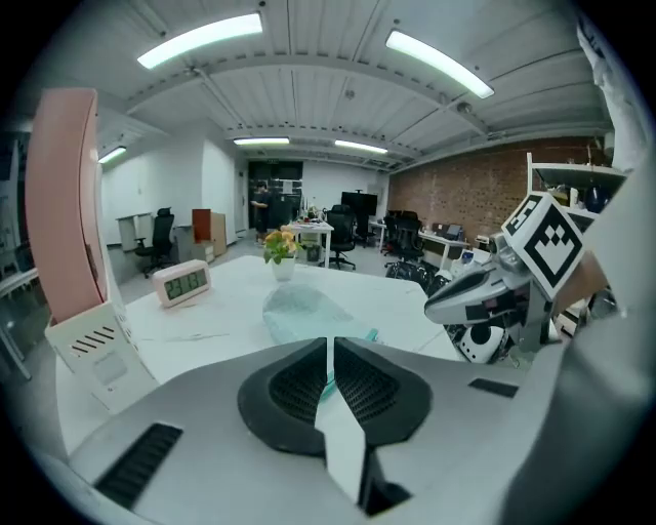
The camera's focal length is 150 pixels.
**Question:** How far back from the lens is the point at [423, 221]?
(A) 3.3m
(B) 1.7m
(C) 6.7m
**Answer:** (A)

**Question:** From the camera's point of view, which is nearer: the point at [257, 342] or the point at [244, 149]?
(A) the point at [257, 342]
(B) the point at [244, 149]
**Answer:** (A)

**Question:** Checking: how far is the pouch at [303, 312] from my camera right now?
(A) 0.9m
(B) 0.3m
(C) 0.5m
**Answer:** (B)

